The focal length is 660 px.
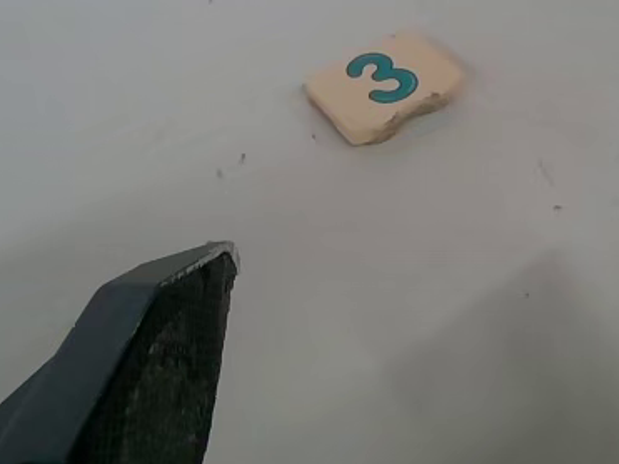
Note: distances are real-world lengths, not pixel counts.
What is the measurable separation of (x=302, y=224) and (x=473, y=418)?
56 mm

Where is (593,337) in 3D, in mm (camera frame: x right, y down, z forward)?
(55, 21, 123)

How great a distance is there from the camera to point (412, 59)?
0.571 feet

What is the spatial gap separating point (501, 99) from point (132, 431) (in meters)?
0.130

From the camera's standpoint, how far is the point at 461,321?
0.129m

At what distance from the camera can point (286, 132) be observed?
0.166 metres

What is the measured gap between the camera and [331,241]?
145 mm

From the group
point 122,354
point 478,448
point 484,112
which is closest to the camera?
point 122,354

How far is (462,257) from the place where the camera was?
5.44 inches

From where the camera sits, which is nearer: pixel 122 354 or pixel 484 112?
pixel 122 354

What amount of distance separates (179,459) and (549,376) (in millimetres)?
72

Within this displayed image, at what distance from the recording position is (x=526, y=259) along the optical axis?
136 mm

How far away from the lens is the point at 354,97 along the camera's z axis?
16.8 centimetres

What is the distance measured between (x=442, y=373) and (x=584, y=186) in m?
0.058

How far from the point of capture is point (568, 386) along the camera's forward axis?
11.8 cm

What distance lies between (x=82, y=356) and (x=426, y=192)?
3.85 inches

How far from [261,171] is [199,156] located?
0.054ft

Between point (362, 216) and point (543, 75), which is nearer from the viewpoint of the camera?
point (362, 216)

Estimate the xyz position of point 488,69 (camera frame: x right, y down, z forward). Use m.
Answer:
(0.048, -0.044, 0.172)

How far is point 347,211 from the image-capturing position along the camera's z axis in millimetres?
149

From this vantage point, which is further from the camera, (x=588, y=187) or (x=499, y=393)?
(x=588, y=187)

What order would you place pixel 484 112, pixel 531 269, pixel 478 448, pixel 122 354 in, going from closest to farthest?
pixel 122 354, pixel 478 448, pixel 531 269, pixel 484 112

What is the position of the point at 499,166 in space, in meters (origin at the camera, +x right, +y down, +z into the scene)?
(0.045, -0.016, 0.152)
